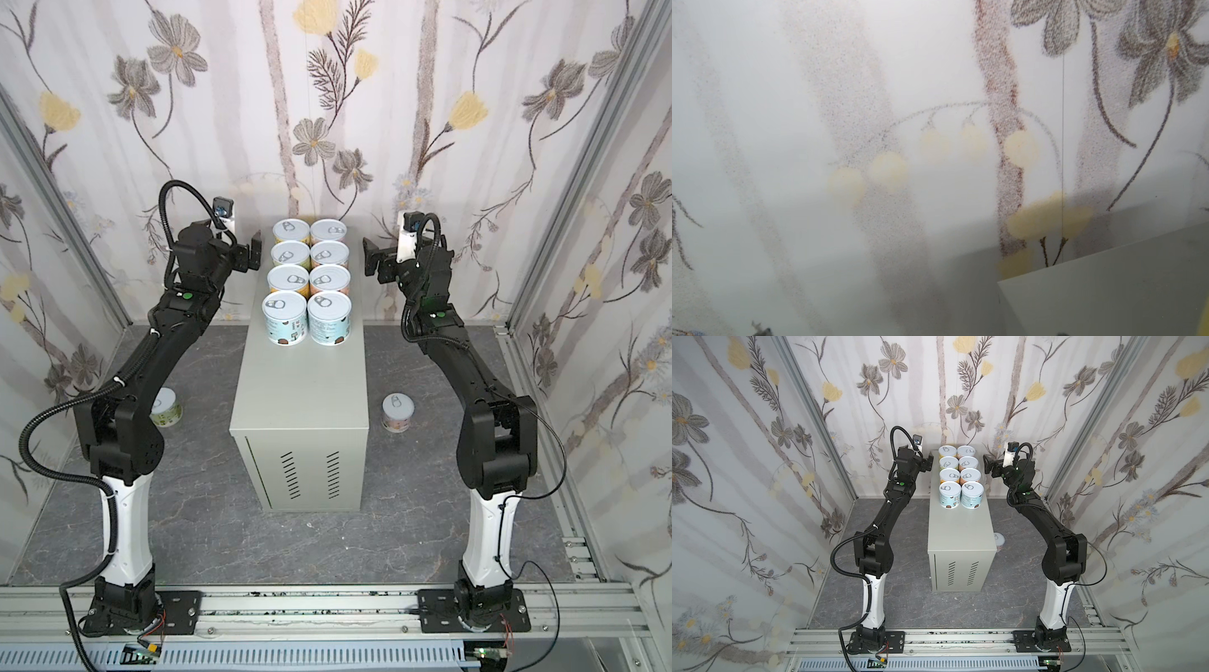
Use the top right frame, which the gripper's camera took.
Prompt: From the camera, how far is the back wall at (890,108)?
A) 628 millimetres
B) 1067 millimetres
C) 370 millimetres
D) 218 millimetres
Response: D

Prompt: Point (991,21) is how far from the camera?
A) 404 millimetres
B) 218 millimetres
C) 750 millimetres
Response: B

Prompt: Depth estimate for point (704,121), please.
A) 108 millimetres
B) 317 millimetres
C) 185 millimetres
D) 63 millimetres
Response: C

